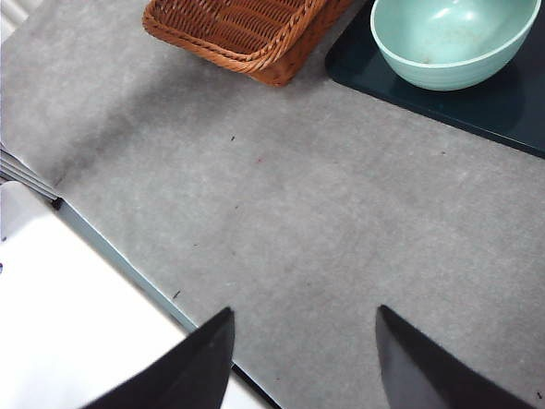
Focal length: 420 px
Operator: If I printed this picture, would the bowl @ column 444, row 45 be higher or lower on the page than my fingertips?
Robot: higher
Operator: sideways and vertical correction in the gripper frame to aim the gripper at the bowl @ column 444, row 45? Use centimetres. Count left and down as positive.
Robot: -12.3, -8.2
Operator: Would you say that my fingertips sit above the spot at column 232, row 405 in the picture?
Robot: yes
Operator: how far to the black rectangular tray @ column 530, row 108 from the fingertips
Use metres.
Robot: 0.284
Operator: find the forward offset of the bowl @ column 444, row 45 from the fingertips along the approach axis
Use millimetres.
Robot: 289
